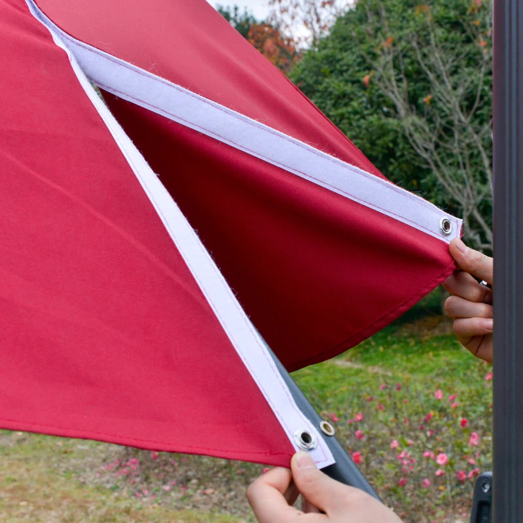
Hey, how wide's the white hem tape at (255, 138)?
I'd put it at 0.024 m.
